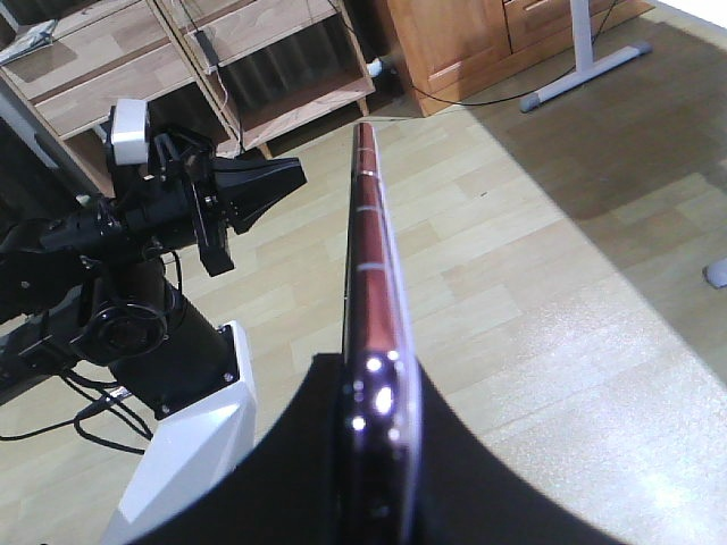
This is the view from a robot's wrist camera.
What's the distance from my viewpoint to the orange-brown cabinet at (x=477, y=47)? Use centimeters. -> Its depth is about 209.4 cm.
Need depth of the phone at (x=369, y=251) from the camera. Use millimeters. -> Somewhere near 112 mm.
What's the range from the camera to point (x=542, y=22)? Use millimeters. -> The camera is 2094 mm from point (x=542, y=22).
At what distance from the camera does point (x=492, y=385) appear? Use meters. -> Somewhere near 1.335 m.
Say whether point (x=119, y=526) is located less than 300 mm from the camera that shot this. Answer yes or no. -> No
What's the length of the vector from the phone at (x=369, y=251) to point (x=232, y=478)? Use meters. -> Around 0.051 m.
